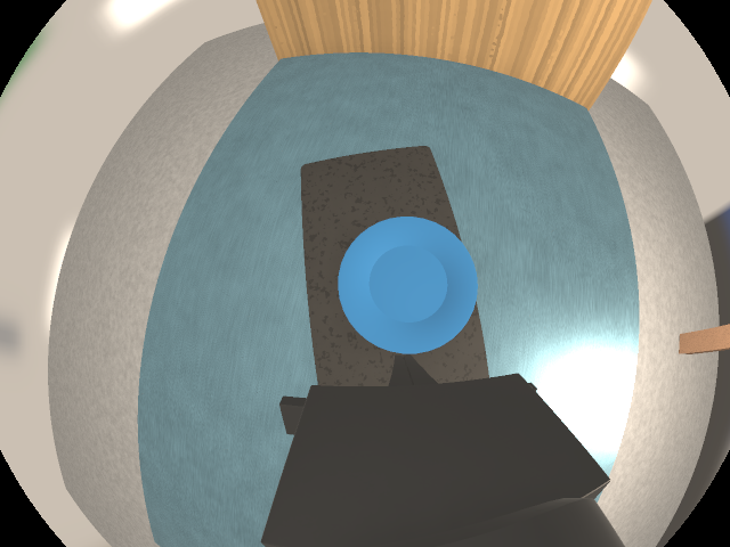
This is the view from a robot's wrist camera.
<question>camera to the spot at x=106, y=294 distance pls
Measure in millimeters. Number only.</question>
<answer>1422</answer>
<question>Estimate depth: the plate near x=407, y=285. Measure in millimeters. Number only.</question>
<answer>337</answer>
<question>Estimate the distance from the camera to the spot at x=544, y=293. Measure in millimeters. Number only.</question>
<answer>321</answer>
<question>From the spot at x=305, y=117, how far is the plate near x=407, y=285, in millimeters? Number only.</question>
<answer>408</answer>
